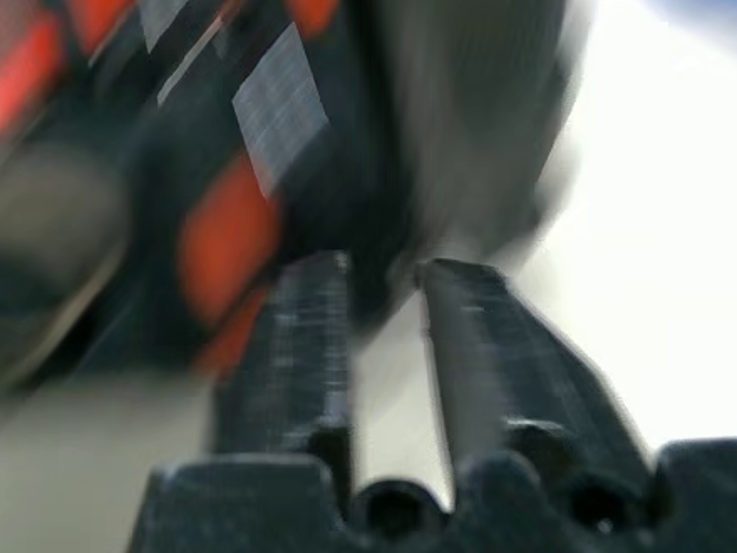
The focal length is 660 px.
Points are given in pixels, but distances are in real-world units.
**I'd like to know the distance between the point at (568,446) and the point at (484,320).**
Around 2.0 centimeters

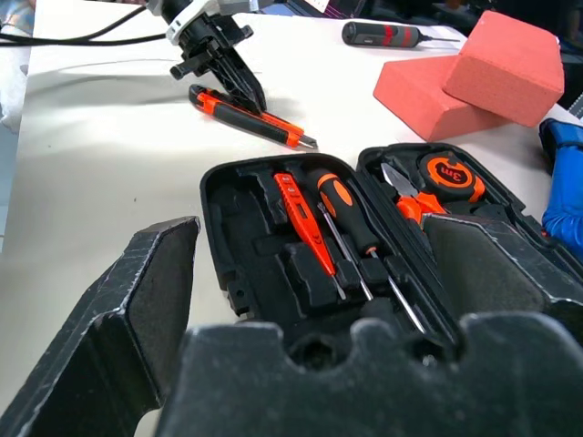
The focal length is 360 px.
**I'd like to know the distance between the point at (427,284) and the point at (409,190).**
Around 10.2 centimeters

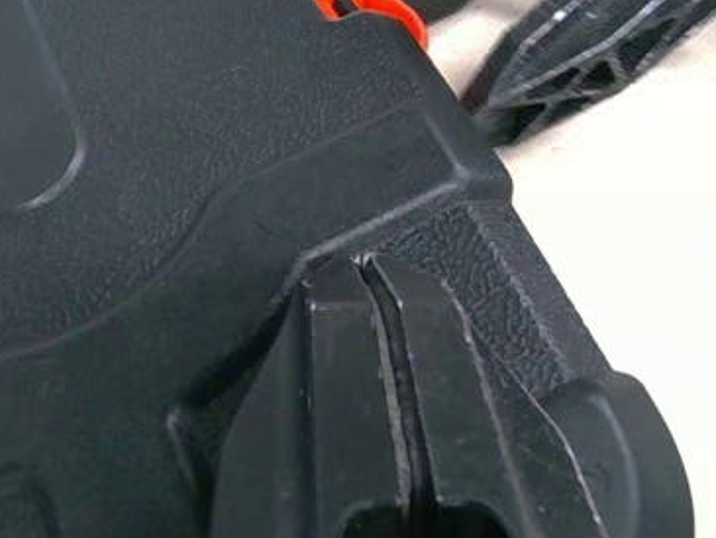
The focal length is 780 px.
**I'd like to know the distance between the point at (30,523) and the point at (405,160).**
Around 7.3 centimeters

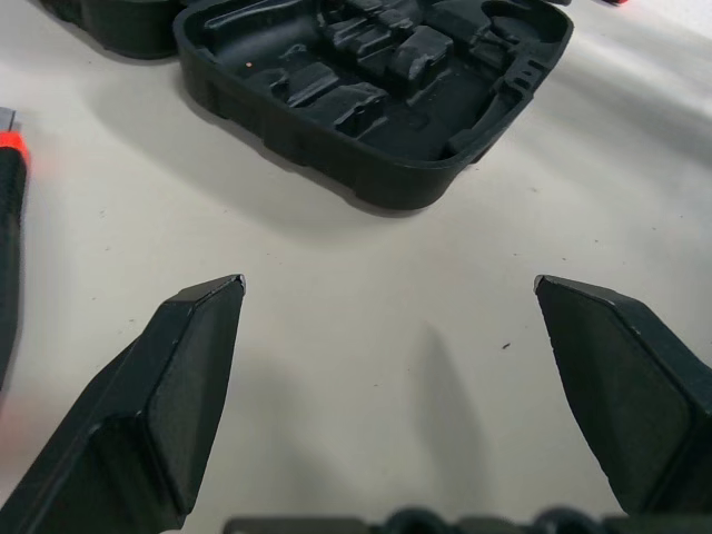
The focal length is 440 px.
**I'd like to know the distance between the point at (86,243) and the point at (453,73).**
Around 19.6 centimeters

